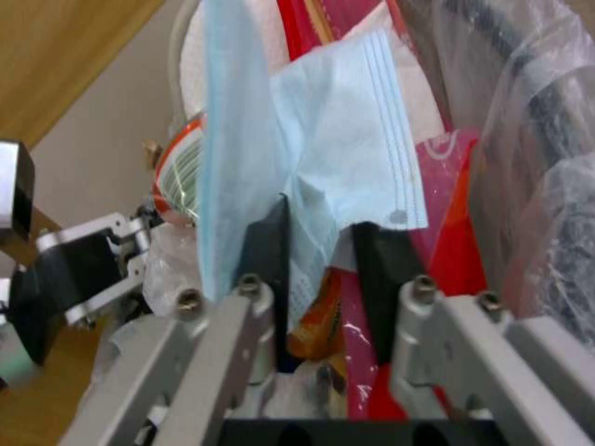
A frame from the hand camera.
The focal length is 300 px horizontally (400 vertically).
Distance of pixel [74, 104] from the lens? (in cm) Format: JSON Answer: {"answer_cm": 23.1}
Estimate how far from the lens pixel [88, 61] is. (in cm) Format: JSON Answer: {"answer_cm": 22.0}
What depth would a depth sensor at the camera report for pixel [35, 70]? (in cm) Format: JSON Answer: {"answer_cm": 21.1}
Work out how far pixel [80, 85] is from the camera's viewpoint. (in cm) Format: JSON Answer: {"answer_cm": 22.4}
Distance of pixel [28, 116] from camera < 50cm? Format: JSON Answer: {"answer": true}
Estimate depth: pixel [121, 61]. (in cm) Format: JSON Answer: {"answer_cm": 23.4}
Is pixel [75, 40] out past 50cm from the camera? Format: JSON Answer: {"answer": false}
